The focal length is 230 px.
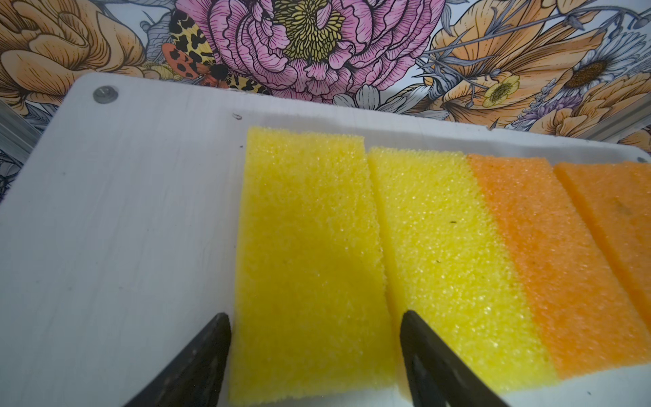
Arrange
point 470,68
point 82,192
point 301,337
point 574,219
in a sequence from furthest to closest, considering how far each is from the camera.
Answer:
1. point 470,68
2. point 574,219
3. point 82,192
4. point 301,337

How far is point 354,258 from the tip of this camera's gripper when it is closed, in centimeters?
3.2

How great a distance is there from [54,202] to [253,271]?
0.10 m

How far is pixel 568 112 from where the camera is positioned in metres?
0.49

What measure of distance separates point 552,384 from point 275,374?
0.12 meters

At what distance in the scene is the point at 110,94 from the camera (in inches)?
5.58

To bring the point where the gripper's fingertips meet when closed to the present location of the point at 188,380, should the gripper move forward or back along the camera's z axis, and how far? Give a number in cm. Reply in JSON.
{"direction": "back", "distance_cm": 2.9}

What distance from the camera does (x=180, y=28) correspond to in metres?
0.30

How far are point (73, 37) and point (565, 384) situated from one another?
1.859ft

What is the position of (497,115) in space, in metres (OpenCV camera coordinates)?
(0.381, -0.160, 0.482)

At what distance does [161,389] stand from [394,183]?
119 mm

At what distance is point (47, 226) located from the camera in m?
0.11

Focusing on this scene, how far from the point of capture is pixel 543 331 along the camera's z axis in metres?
0.11

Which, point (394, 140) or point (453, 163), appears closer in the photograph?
point (453, 163)

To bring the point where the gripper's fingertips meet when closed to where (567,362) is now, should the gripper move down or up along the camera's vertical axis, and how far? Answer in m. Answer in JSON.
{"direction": "down", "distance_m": 0.020}

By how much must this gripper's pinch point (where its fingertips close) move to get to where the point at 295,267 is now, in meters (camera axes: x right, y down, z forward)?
(-0.009, -0.022, 0.004)

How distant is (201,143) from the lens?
140 mm

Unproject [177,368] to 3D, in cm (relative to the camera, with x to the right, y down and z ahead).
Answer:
(-4.1, 4.7, 6.6)

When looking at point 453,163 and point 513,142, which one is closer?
point 453,163

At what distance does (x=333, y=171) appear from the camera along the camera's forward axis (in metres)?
0.12

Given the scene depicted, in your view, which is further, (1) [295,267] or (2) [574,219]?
(2) [574,219]

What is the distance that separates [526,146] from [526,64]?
301mm

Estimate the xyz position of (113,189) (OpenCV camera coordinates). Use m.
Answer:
(-0.106, -0.003, 0.119)

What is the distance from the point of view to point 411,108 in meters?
0.45

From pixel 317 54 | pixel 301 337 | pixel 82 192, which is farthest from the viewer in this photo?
pixel 317 54

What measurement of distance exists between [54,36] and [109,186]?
34.8 centimetres

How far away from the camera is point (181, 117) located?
0.15 meters
